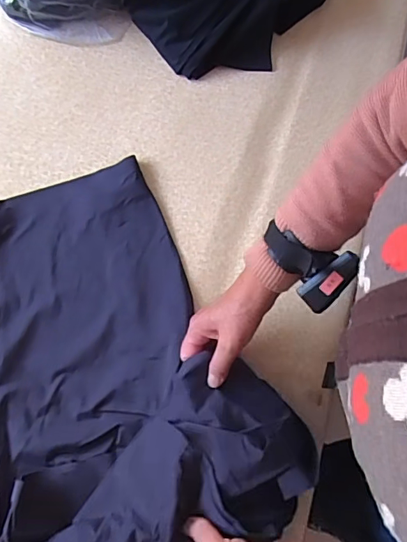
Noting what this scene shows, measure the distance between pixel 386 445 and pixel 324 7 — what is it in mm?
753

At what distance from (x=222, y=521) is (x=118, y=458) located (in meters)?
0.143

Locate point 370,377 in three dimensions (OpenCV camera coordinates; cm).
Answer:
(9.1, 5.5, 26.4)

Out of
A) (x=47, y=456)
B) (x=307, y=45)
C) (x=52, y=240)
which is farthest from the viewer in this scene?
(x=307, y=45)

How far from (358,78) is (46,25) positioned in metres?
0.525

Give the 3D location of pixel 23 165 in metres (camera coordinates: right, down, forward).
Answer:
(-0.266, -0.160, 0.661)

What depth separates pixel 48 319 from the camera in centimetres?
60.9

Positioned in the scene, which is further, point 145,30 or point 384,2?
point 384,2

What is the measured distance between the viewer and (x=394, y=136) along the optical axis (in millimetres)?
366

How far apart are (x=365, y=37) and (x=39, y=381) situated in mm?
728

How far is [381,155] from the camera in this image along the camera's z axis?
389 millimetres

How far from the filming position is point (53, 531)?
1.754 feet

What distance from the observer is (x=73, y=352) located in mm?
602

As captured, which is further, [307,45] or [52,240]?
[307,45]

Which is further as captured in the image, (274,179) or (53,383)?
(274,179)

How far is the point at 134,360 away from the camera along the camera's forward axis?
0.593m

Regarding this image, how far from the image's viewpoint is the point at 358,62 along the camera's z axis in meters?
0.713

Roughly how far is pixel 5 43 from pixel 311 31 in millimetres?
520

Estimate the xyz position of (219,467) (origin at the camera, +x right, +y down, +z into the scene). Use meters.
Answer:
(0.016, 0.184, 0.493)

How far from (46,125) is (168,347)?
0.382 metres

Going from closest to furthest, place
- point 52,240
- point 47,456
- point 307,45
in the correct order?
point 47,456 → point 52,240 → point 307,45

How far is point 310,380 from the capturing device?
0.601 meters

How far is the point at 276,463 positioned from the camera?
19.61 inches
